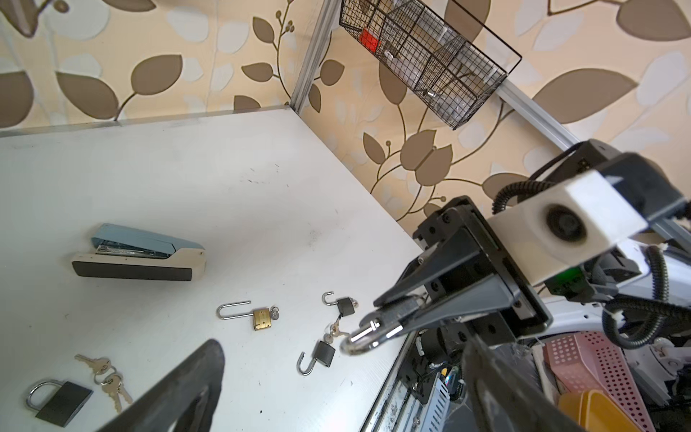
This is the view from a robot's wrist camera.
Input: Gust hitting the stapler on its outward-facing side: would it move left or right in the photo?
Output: Right.
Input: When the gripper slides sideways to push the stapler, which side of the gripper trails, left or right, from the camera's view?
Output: Right.
